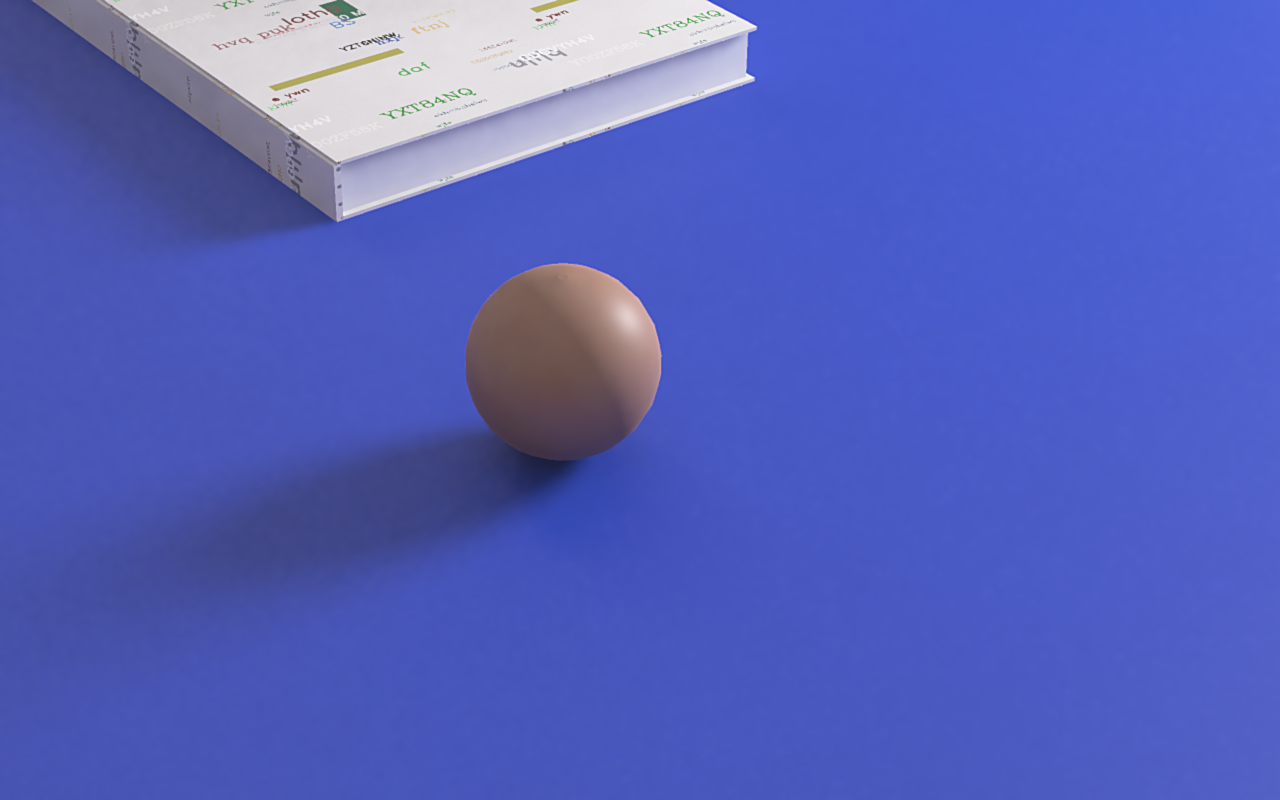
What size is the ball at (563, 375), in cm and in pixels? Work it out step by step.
Actual size ≈ 4.2 cm
Opposite edges: (563, 264), (563, 460)
Size in pixels = 460 − 264 = 196 px
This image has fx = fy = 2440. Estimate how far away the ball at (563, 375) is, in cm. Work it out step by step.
Distance = focal length × actual size / size in pixels = 2440 × 4.2 / 196 = 52.3 cm
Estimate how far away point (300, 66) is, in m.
0.665
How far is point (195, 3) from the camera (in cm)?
69.9
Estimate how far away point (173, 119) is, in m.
0.675
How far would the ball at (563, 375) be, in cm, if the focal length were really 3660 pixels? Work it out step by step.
Distance = focal length × actual size / size in pixels = 3660 × 4.2 / 196 = 78.4 cm
